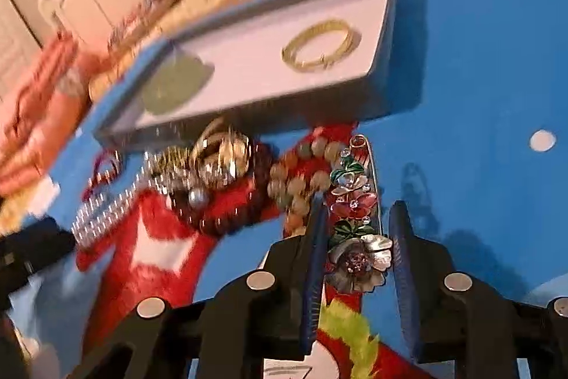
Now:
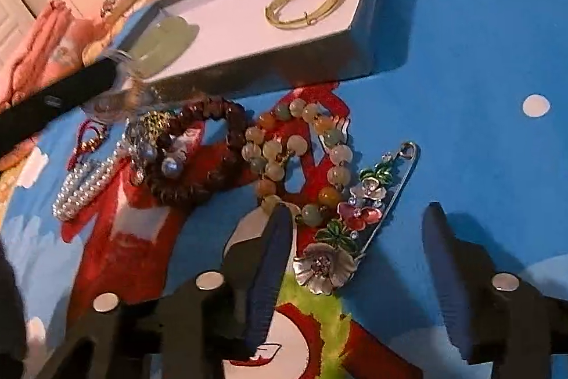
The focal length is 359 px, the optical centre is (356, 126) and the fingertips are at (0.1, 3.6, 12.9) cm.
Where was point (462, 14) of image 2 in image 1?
[471, 56]
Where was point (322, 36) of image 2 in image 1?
[342, 79]
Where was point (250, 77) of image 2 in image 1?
[270, 117]
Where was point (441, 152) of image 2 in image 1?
[456, 183]
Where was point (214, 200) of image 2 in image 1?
[240, 234]
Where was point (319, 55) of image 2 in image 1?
[339, 97]
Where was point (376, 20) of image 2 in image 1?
[391, 62]
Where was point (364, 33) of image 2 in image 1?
[382, 76]
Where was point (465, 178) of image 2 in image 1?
[478, 206]
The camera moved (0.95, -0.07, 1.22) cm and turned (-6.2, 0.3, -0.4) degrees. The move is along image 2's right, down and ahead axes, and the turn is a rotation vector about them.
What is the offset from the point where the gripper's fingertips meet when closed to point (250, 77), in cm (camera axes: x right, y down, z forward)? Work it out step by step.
In image 1: (270, 117)
Lens distortion: too large to triangulate
Estimated depth ~ 20.6 cm
Right of the camera ~ -6.3 cm
Down from the camera ~ -3.0 cm
From the fingertips = (right, down, depth) - fingertips = (-6.3, -3.0, 20.6) - (0.1, 3.6, 12.9) = (-6.4, -6.6, 7.7) cm
Is that point where the fingertips would close? no
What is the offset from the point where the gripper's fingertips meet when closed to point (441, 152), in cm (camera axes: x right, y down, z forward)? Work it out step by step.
In image 1: (456, 183)
Lens distortion: too large to triangulate
Estimated depth ~ 14.9 cm
Right of the camera = (x - centre x) * depth / focal length = (441 - 356) * 14.9 / 359 = 3.5 cm
Down from the camera = (y - centre y) * depth / focal length = (152 - 126) * 14.9 / 359 = 1.1 cm
From the fingertips = (right, down, depth) - fingertips = (3.5, 1.1, 14.9) - (0.1, 3.6, 12.9) = (3.4, -2.5, 2.0) cm
Is that point where the fingertips would close? no
